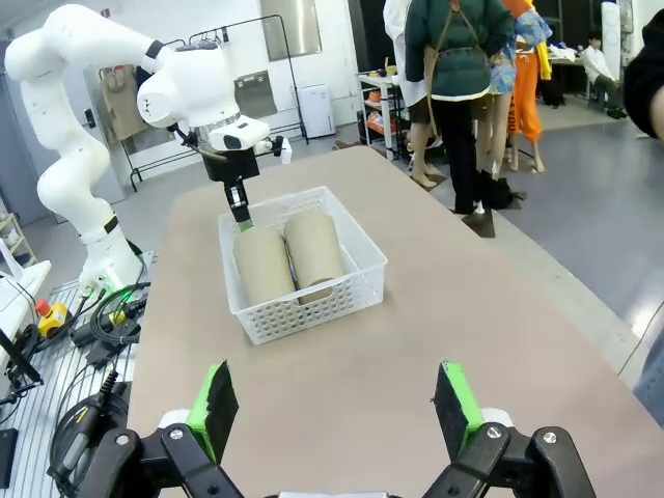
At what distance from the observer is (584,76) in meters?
4.204

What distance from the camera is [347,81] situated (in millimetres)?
3909

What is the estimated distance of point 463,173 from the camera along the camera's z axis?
2054 millimetres

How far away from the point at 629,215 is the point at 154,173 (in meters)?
4.455

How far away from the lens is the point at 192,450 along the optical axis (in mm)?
87

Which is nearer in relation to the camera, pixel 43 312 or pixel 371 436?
pixel 371 436

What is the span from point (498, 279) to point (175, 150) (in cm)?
398.1

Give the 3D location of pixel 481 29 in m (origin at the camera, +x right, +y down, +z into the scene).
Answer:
(0.761, -1.190, 1.573)

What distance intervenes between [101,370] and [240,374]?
45.0 cm

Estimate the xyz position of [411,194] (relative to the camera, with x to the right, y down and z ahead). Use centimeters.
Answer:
(16.5, -14.3, 77.9)

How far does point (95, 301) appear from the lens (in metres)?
0.820

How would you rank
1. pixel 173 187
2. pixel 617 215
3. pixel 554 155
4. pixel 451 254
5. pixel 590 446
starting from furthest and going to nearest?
1. pixel 173 187
2. pixel 554 155
3. pixel 617 215
4. pixel 451 254
5. pixel 590 446

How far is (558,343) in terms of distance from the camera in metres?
0.408

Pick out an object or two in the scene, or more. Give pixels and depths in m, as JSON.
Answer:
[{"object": "basket", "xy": [312, 312], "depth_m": 0.492}]

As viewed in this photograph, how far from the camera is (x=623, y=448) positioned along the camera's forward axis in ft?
0.899

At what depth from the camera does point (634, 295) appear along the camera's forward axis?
4.816 feet

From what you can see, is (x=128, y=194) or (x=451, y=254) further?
(x=128, y=194)

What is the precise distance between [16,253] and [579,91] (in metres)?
7.276
